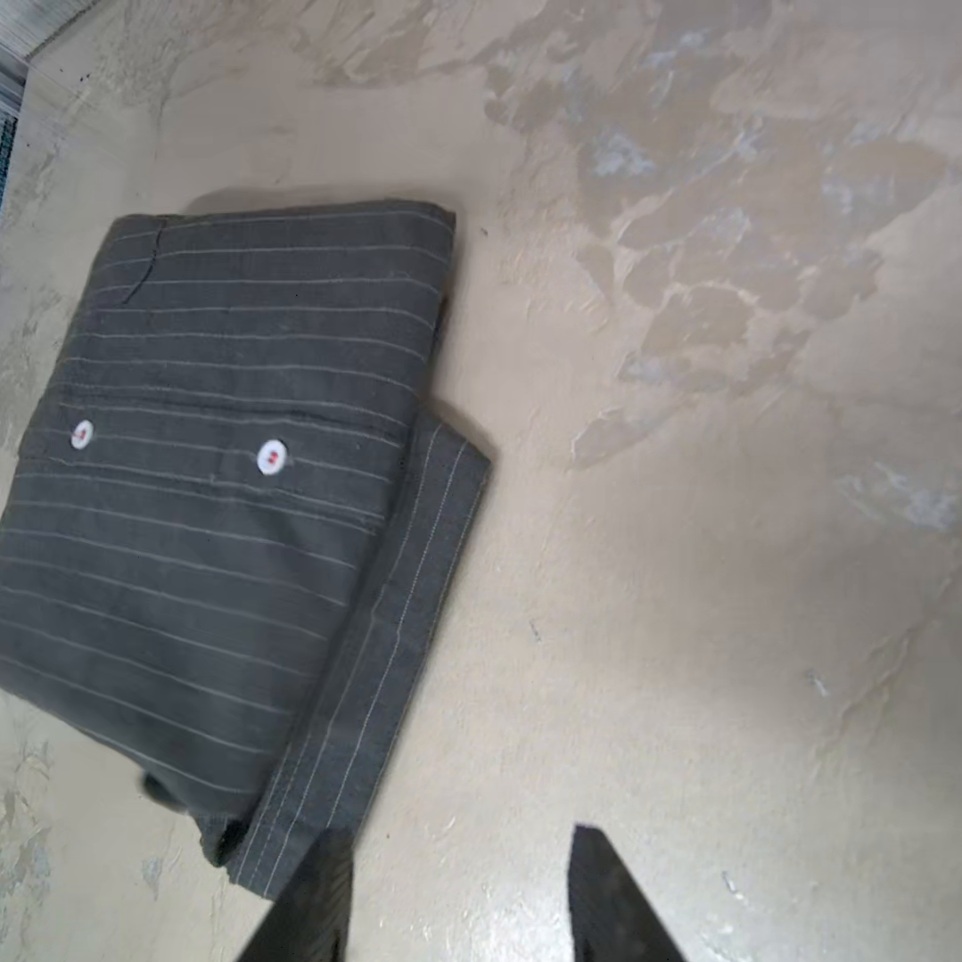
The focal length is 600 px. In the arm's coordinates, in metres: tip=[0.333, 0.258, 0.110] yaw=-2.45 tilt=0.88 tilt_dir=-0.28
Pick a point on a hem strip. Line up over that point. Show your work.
Hem strip: at (400, 630)
Spot straight below the gripper: (638, 782)
Offset right in the picture ≈ -0.074 m
Offset up in the picture ≈ 0.042 m
Picture right, in the arm's axes = (cos(yaw), sin(yaw)) = (cos(-2.45), sin(-2.45)) = (-0.770, -0.638)
Picture up, in the arm's axes = (-sin(yaw), cos(yaw)) = (0.638, -0.770)
Move = offset right × picture right + offset up × picture up = -0.074 × (-0.770, -0.638) + 0.042 × (0.638, -0.770) = (0.084, 0.015) m
Goal = tip + move = (0.333, 0.258) + (0.084, 0.015) = (0.417, 0.273) m
Distance to move = √(0.084² + 0.015²) = 0.085 m
Already lined up (within 0.02 m)? 0.085 ≥ 0.02, so no
